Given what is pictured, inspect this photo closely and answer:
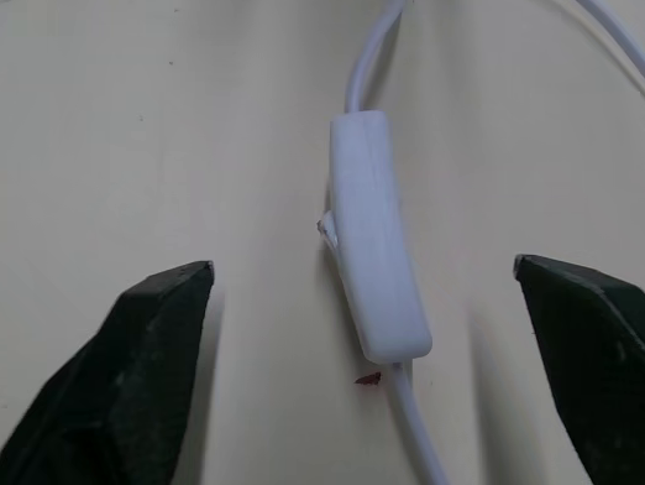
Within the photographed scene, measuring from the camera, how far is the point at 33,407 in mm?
61

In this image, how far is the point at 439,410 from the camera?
4.81 inches

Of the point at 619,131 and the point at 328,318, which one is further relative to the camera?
the point at 619,131

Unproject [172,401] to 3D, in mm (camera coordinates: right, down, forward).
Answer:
(-24, 25, 77)

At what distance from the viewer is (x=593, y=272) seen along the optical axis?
84mm

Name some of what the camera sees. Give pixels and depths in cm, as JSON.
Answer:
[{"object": "switch", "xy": [373, 243], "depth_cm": 10.4}]

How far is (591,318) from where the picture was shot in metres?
0.075

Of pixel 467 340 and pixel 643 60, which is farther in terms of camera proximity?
pixel 643 60

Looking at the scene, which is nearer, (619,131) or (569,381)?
(569,381)

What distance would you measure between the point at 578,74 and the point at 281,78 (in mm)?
123

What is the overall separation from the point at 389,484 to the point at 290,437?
25 mm

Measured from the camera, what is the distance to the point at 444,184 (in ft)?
0.506

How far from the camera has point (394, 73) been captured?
17.0 centimetres

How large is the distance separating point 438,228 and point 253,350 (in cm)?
6.6

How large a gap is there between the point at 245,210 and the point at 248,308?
2.8 centimetres

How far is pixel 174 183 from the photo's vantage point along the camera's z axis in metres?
0.132

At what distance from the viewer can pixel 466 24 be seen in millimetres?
189

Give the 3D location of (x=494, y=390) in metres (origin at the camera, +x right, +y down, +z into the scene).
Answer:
(0.045, 0.038, 0.128)
